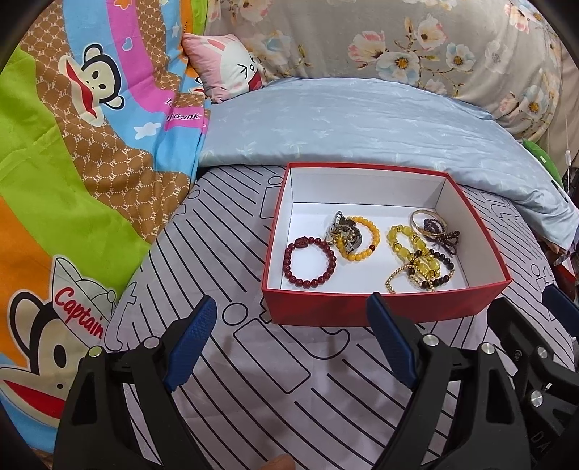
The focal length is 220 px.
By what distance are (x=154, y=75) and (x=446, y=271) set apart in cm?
76.5

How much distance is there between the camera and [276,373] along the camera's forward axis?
6.37 inches

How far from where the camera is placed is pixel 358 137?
0.39 metres

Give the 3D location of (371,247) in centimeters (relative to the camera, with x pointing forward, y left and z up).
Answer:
(24.1, -9.4, -1.5)

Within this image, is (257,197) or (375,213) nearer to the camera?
(375,213)

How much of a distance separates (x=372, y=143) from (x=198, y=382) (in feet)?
1.46

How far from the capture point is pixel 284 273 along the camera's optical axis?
0.746ft

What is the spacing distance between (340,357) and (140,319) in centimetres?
21.2

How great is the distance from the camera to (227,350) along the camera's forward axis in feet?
0.58

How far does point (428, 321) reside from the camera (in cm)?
17.5

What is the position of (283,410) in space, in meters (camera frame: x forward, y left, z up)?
(0.139, 0.005, -0.142)

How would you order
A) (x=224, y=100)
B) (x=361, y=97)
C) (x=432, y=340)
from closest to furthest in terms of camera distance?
1. (x=432, y=340)
2. (x=361, y=97)
3. (x=224, y=100)

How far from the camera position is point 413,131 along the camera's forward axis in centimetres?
43.5

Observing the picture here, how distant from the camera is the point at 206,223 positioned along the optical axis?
296mm

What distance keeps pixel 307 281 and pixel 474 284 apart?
19.5 cm

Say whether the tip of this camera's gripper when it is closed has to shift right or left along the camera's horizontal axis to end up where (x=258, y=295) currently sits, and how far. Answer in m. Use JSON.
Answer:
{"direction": "left", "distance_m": 0.031}

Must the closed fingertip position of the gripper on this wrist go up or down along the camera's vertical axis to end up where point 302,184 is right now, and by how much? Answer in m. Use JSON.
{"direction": "up", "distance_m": 0.102}

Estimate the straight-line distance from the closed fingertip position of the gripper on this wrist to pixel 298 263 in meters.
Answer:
0.11

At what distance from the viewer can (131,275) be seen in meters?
0.24

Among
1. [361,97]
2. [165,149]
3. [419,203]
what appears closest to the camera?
[419,203]

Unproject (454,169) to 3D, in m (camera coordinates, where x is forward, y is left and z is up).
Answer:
(0.313, -0.303, 0.120)

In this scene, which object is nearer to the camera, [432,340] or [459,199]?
[432,340]

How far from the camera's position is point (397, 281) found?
0.21m

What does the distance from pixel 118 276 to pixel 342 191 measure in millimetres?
321

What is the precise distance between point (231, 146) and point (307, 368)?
1.250ft

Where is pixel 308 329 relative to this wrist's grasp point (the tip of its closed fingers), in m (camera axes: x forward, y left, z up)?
(0.058, -0.017, -0.052)

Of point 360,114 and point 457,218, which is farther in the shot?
point 360,114
